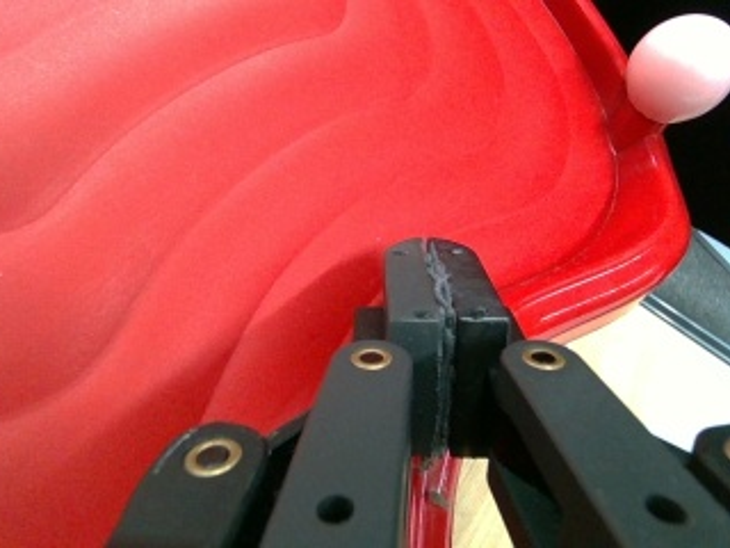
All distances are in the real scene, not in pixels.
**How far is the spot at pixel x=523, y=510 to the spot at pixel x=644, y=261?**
3.5 in.

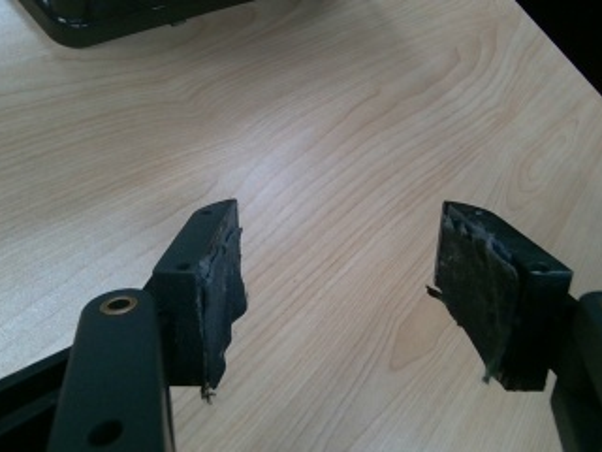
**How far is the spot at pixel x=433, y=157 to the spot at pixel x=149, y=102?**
7.6 in.

